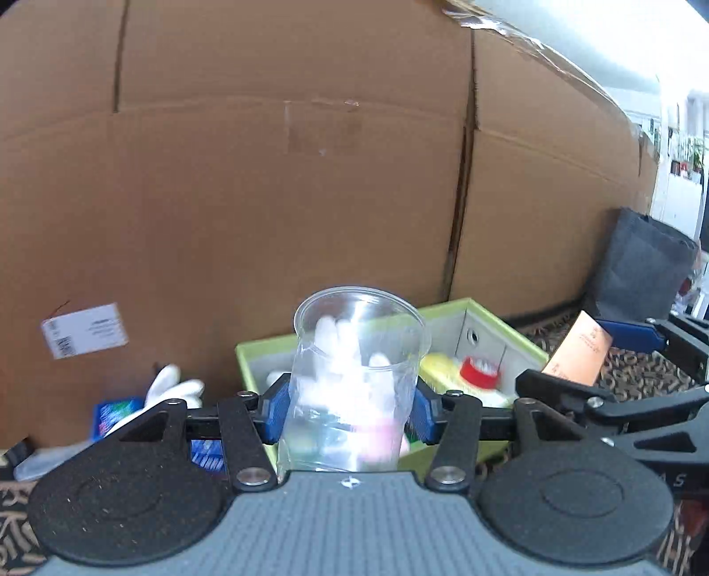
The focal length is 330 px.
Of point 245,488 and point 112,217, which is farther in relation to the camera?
point 112,217

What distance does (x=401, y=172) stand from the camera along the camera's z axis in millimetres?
274

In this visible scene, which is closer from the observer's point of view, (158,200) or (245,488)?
(245,488)

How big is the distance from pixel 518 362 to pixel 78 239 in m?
0.40

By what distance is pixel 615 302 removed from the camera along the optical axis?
0.49m

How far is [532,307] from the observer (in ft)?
1.62

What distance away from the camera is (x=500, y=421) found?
0.08 m

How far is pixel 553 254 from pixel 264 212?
0.46 meters

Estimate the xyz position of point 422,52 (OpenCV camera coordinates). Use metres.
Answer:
(0.063, -0.222, 0.226)

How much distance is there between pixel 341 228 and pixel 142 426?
0.738 feet

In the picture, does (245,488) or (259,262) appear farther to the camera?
(259,262)

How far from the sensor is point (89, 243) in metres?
0.18

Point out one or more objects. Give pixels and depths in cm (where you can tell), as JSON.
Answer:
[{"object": "white glove", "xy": [170, 389], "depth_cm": 24.0}, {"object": "dark grey bag", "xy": [638, 266]}, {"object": "clear plastic cup", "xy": [356, 350]}, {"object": "tall cardboard wall", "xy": [266, 177], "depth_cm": 22.3}, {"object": "open green box", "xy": [485, 313], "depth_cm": 35.1}, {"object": "carton", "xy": [580, 350]}]

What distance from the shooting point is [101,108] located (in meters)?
0.14

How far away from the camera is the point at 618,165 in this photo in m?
0.48

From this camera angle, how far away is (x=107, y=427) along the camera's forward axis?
0.21 m

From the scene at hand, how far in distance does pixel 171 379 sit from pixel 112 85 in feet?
0.77

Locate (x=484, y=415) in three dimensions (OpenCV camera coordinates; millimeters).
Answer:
(40, 34, 89)
